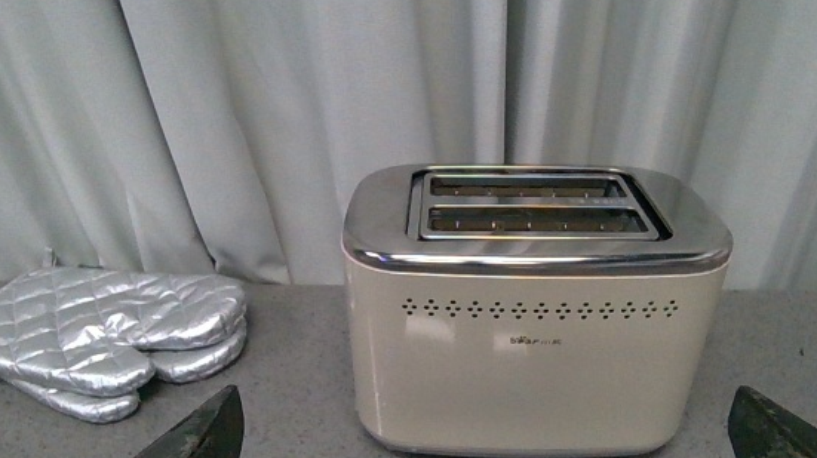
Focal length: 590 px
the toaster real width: 9.0 in
